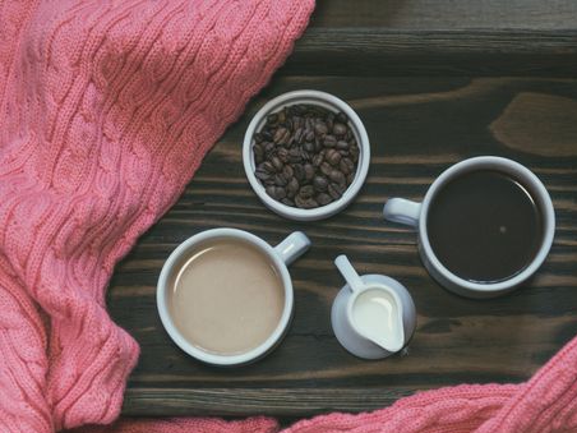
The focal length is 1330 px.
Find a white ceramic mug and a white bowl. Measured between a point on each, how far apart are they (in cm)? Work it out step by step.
White ceramic mug: at (421, 217), depth: about 86.1 cm
White bowl: at (327, 105), depth: about 89.6 cm
Gap across the image: about 9.8 cm
Depth gap = 89.6 - 86.1 = 3.5 cm
Distance = sqrt(gap across the image^2 + depth gap^2) = sqrt(9.8^2 + 3.5^2) = 10.4 cm
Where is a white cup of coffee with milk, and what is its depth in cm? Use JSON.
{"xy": [229, 294], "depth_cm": 88.6}
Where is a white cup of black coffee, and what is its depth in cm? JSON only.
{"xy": [480, 226], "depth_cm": 87.8}
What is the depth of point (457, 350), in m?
0.886
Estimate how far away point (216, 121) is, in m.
0.899
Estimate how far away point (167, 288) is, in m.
0.870
